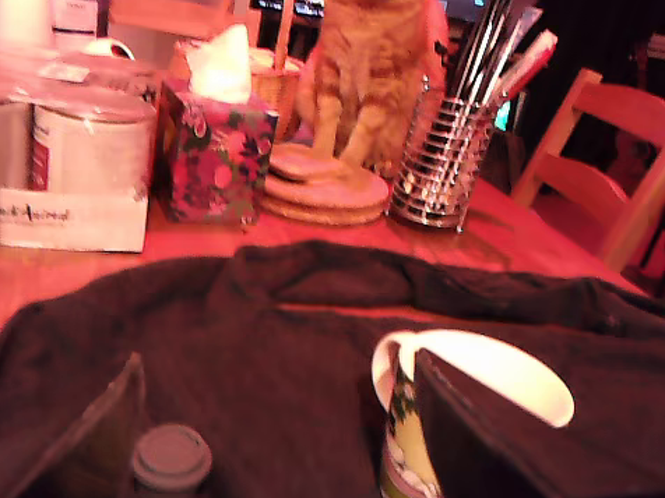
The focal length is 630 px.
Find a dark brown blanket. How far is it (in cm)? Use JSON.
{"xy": [260, 353], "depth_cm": 43.4}
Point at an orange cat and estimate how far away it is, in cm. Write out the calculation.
Location: (372, 17)
Edge pixels: (324, 13), (432, 38)
Span in the image = sqrt((432 - 324)^2 + (38 - 13)^2) = 111 px
Real span: about 13.6 cm
Depth = focal length * real span / span in the image = 630 * 13.6 / 111 = 77.2 cm
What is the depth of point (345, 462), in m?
0.354
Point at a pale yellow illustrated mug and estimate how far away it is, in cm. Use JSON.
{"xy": [410, 447], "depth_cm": 30.6}
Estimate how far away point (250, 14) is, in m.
1.196
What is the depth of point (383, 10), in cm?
75.7
